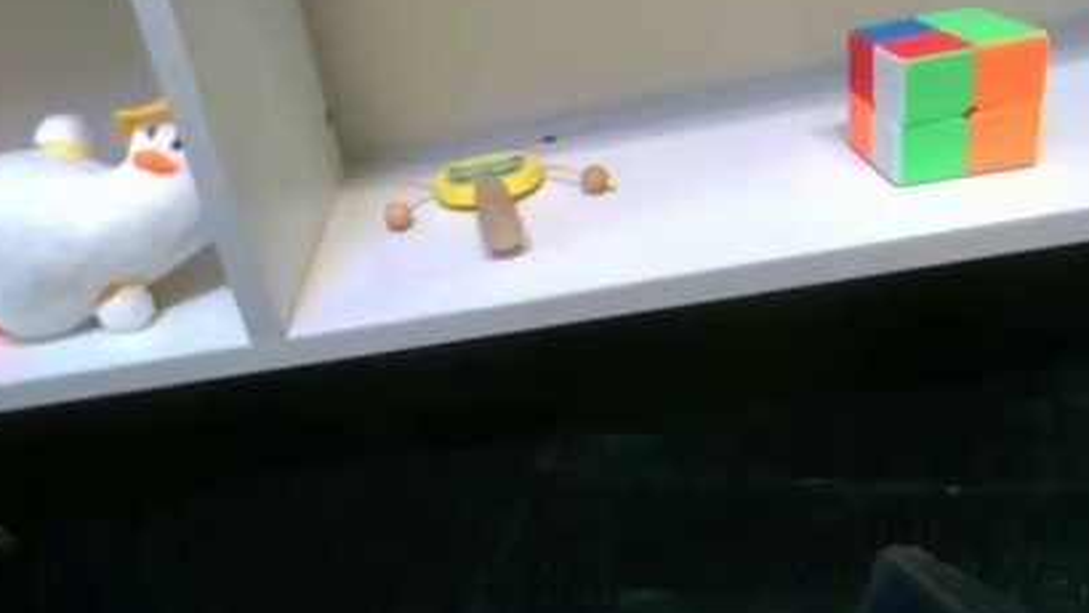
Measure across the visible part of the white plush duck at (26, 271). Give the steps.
Actual size ≈ 7.4 cm
Edge pixels: (7, 152), (37, 337)
Size in pixels = √((37 − 7)² + (337 − 152)²) = 187 px
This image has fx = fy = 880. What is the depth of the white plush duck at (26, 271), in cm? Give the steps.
Distance = focal length × actual size / size in pixels = 880 × 7.4 / 187 = 34.8 cm
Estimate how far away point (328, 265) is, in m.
0.367
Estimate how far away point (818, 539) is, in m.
0.300
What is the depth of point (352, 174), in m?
0.458
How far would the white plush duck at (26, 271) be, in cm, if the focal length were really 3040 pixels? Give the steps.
Distance = focal length × actual size / size in pixels = 3040 × 7.4 / 187 = 120.3 cm
